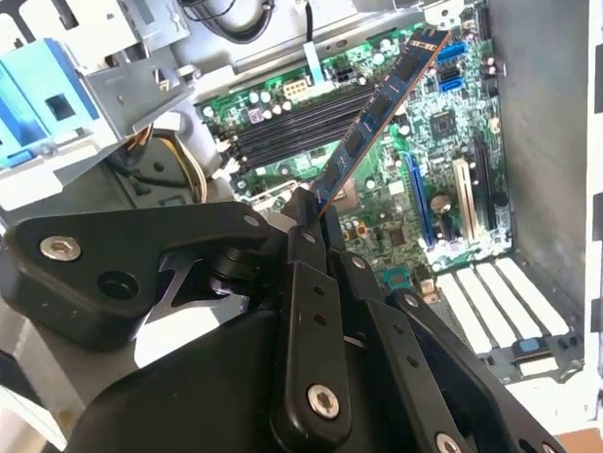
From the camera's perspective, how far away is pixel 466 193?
14.02 inches

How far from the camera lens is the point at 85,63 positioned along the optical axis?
0.587ft

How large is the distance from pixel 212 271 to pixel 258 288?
0.015 m

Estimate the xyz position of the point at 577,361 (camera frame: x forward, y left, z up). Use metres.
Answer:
(0.287, -0.206, -0.101)

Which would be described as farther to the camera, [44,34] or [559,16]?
[559,16]

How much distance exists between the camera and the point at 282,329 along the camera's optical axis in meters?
0.079

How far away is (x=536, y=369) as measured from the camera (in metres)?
0.289

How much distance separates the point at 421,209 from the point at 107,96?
0.279 meters

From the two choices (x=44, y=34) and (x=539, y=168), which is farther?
(x=539, y=168)

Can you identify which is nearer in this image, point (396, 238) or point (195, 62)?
point (195, 62)

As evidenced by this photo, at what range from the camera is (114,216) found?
0.083 meters

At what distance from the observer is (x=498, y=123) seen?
0.336m

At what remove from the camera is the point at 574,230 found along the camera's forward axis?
279mm

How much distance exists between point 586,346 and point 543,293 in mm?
93

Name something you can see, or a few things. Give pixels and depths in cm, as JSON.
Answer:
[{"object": "ram", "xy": [381, 102], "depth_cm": 14.3}]

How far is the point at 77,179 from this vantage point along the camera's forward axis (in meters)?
0.306

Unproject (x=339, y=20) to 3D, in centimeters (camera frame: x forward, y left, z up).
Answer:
(31.1, -3.1, 16.7)

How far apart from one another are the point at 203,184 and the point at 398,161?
0.181 meters
